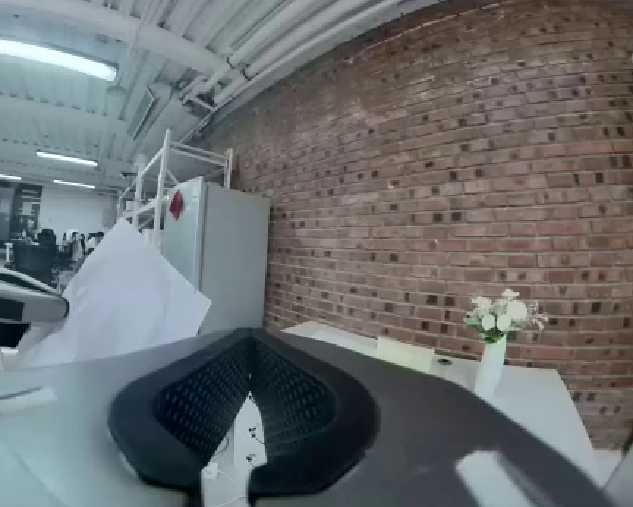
Give an estimate of the distance between the spot at pixel column 367, row 167 and the broad white sheet at pixel column 126, row 296. Round it.
~1.2 m
What's the depth to the broad white sheet at pixel column 126, row 296? Round it.
~0.2 m
Tell me the distance from the viewpoint to the spot at pixel column 210, row 166. Round it.
~1.7 m
Can you tell how far the spot at pixel column 107, row 125 is from the camera? Round it.
~2.0 m
In terms of distance from the camera, does the spot at pixel column 386, row 248 exceed the spot at pixel column 76, row 217? Return a boolean.
false
